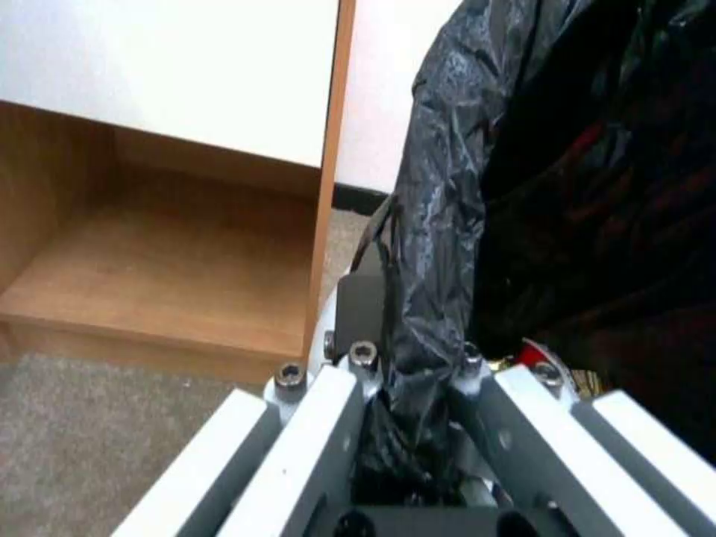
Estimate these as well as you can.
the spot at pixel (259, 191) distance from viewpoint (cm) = 66.6
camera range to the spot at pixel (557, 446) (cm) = 7.1
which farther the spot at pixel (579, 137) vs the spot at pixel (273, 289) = spot at pixel (273, 289)
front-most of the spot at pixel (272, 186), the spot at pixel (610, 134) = spot at pixel (610, 134)
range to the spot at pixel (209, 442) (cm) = 7.6
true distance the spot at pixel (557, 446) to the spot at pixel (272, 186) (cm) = 65.0
